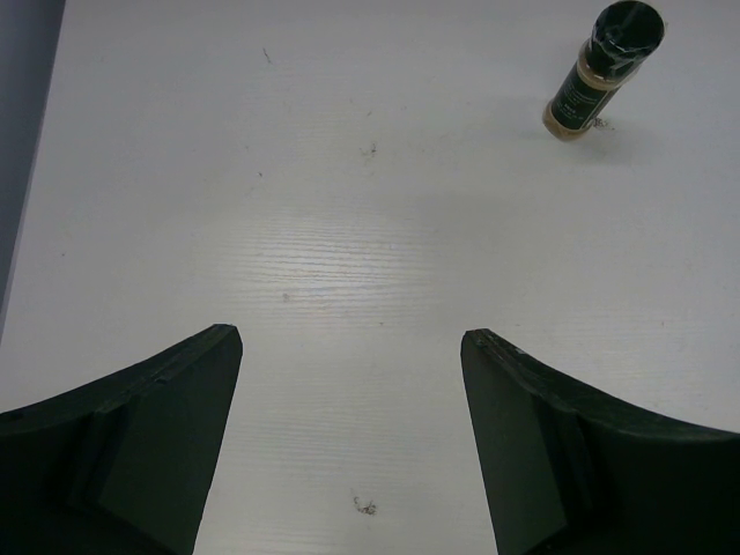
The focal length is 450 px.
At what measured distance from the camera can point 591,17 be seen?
400 millimetres

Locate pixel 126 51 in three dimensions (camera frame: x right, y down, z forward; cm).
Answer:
(-21.3, -20.9, 40.0)

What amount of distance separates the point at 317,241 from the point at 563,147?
217mm

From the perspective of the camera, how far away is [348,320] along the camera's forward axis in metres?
0.339

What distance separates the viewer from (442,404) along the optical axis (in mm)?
324

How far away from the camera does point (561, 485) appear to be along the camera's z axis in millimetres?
81

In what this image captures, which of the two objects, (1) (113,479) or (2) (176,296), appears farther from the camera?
(2) (176,296)

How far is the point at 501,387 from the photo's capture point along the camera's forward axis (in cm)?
11.3

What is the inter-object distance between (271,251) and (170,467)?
267 millimetres

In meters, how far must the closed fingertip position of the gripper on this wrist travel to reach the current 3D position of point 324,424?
0.193

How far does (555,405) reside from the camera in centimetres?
8.4

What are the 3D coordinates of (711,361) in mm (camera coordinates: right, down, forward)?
(254, 56, 327)

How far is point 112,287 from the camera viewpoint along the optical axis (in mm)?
349

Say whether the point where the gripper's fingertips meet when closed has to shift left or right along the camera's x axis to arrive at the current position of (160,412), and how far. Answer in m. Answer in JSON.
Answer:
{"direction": "left", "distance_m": 0.035}

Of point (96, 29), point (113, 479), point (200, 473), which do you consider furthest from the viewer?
point (96, 29)

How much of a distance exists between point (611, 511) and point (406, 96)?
14.66 inches

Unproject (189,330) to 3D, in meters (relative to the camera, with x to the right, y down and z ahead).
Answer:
(-0.132, 0.034, 0.340)

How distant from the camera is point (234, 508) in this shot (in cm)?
31.0

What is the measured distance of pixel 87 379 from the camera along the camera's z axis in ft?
1.091

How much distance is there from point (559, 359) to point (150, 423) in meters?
0.307

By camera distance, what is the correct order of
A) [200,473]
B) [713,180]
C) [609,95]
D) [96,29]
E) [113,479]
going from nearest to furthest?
[113,479], [200,473], [609,95], [713,180], [96,29]

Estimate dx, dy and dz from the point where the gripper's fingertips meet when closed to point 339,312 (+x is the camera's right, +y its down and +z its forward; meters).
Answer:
(-0.013, 0.004, 0.191)

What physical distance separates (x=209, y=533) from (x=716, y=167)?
1.567 ft

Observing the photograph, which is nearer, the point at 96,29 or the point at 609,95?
the point at 609,95

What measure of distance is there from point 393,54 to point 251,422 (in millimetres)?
326

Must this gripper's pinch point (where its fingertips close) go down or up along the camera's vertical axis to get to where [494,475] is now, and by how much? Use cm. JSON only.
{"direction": "down", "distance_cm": 3.3}

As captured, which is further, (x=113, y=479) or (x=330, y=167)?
(x=330, y=167)
